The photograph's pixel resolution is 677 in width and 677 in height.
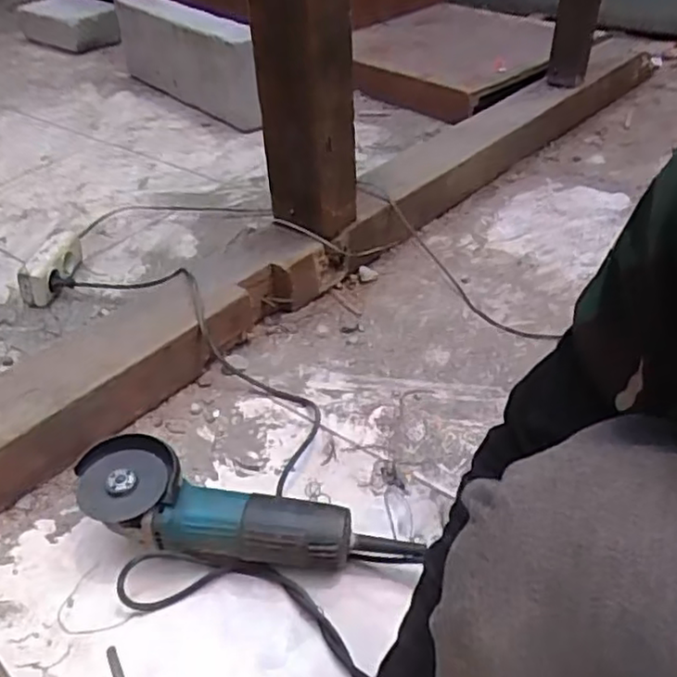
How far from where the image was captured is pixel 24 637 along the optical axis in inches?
24.53

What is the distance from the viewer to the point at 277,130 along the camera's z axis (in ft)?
2.909

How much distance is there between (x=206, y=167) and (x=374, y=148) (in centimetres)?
35.1

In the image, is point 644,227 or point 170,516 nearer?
point 644,227

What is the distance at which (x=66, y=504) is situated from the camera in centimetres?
73.3

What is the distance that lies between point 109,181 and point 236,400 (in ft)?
2.337

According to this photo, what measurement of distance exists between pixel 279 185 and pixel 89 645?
2.123ft

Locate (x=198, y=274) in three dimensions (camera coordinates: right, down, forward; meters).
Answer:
(-0.191, -0.088, 0.916)

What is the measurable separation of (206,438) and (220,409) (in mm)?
45

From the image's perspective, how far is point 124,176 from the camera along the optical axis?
1353 mm

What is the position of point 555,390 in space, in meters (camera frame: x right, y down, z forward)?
(0.111, 0.027, 0.344)

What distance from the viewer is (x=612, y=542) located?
0.655ft

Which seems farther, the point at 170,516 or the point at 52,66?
the point at 52,66

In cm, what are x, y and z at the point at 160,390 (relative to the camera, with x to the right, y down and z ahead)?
(-22.2, 6.5, 83.8)

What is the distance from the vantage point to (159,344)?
0.810 m

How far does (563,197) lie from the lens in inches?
47.29

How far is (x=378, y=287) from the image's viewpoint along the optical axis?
39.80 inches

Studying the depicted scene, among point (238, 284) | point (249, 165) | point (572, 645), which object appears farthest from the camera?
point (249, 165)

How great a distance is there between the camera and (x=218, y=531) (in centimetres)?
63.4

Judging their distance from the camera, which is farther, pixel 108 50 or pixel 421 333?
pixel 108 50

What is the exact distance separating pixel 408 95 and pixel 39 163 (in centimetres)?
83.8

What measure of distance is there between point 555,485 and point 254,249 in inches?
31.07

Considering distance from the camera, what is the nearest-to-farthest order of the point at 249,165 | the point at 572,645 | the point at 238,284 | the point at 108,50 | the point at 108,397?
the point at 572,645 < the point at 108,397 < the point at 238,284 < the point at 249,165 < the point at 108,50
